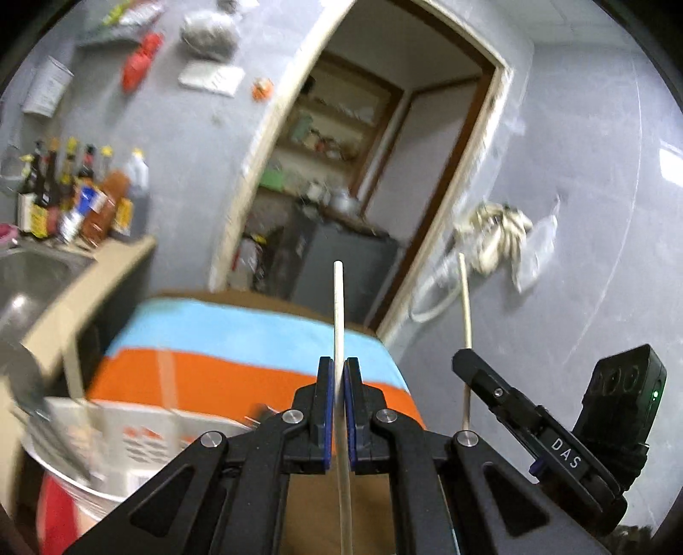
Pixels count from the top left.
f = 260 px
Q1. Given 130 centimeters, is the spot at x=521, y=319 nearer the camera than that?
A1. Yep.

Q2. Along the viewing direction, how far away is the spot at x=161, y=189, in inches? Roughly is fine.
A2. 23 inches.

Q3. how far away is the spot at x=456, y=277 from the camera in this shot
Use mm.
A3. 875 millimeters.

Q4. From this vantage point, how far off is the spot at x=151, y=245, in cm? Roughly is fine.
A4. 61 centimeters.

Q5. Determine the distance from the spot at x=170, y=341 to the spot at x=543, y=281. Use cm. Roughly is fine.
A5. 96 centimeters.

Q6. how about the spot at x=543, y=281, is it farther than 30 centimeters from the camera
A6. Yep.

